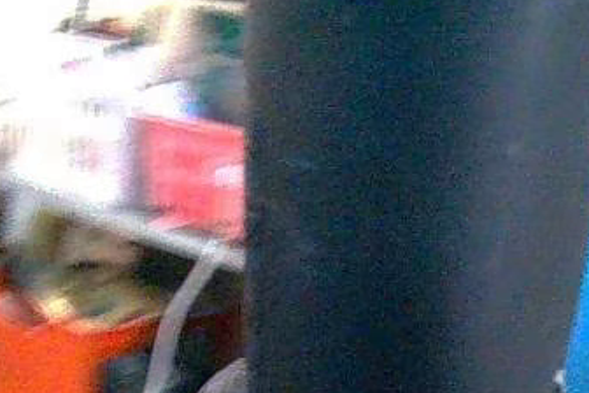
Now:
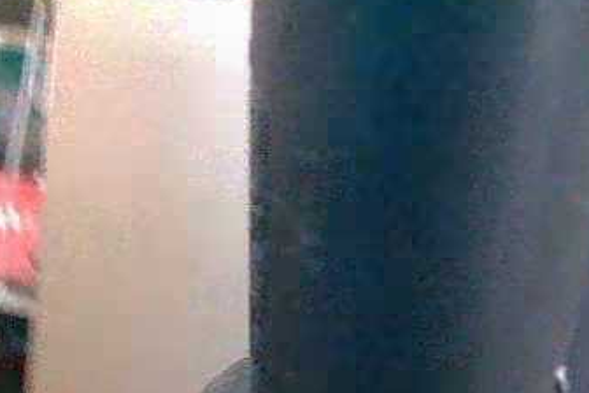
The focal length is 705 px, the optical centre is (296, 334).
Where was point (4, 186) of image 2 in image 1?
[236, 142]
